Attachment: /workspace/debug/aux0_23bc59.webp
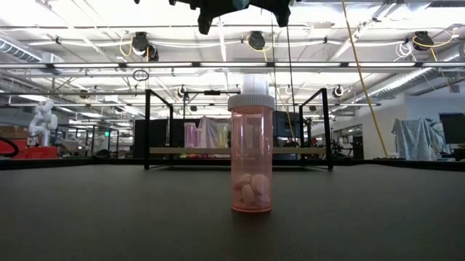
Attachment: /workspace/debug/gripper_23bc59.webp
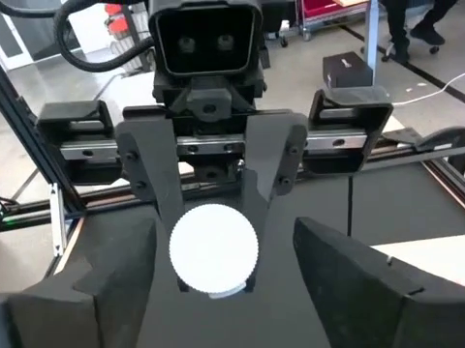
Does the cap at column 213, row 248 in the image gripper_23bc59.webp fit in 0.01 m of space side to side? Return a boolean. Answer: False
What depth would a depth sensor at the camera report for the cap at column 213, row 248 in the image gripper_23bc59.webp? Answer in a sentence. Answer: Relative to the camera, the cap at column 213, row 248 in the image gripper_23bc59.webp sits at a depth of 0.097 m.
